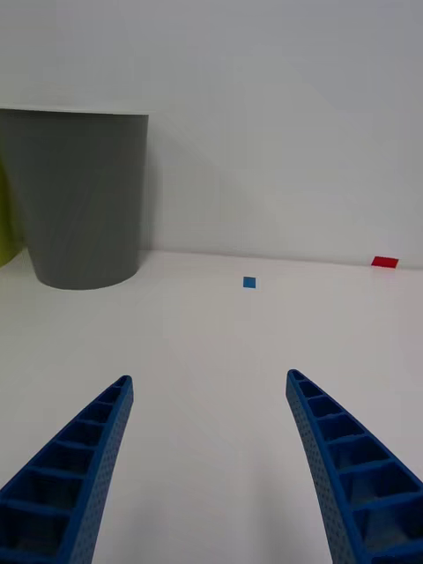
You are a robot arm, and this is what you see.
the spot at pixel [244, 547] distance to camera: 205 mm
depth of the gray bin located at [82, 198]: 423 mm
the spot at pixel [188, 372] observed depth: 345 mm
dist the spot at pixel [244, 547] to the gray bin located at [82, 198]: 384 mm
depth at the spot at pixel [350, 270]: 613 mm
